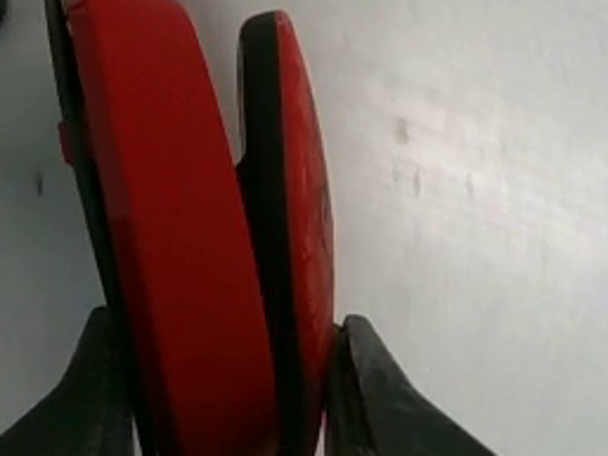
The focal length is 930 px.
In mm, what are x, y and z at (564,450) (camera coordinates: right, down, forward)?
(55, 47, 204)

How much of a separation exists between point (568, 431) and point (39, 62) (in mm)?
134

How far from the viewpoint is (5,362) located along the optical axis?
0.191 m

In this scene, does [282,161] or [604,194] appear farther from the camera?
[604,194]

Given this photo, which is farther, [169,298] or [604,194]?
[604,194]

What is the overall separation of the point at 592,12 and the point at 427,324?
7.1 centimetres

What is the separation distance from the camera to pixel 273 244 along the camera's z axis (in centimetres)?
12.3

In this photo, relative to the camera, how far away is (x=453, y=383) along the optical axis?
199 millimetres

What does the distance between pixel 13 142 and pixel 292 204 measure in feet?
0.272

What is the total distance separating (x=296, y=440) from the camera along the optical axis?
0.399 ft

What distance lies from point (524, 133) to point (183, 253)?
0.102m

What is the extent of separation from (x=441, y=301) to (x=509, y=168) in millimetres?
31

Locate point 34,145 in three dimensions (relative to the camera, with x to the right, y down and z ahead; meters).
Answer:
(-0.054, -0.017, 0.183)

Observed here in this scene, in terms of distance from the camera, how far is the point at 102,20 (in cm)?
11.2

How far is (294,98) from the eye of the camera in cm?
13.1

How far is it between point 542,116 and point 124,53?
0.104 metres

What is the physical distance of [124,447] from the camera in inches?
3.80

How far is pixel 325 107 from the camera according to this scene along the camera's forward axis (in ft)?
0.608

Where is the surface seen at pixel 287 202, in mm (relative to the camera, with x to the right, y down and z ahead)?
(-2, -4, 123)

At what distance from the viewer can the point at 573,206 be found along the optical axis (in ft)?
0.634
